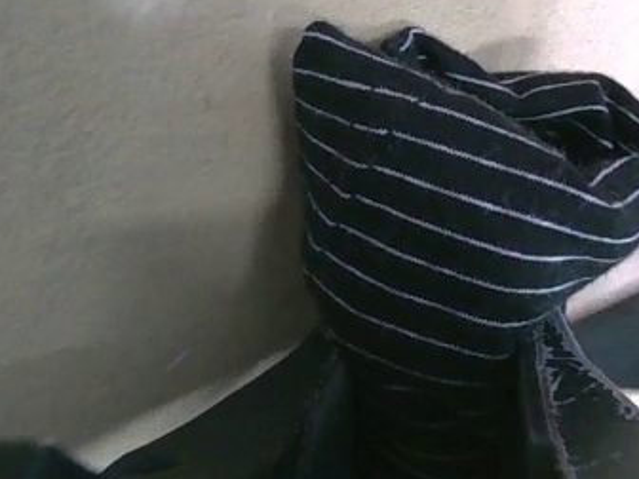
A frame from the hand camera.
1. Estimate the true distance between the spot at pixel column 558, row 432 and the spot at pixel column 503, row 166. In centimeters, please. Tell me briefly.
About 3 cm apart.
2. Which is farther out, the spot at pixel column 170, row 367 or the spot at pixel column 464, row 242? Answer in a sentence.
The spot at pixel column 170, row 367 is the more distant one.
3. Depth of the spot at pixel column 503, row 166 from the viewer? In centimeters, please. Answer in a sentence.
The camera is 10 cm from the spot at pixel column 503, row 166.
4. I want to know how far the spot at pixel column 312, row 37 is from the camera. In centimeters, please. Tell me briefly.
Estimated at 12 cm.
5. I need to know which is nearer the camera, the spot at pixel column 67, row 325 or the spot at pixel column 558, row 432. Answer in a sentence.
I'd say the spot at pixel column 558, row 432.
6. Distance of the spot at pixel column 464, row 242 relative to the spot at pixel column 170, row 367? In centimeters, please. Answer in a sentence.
It comes to 6 cm.
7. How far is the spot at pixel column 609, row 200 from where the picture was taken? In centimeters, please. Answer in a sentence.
It's roughly 11 cm from the lens.
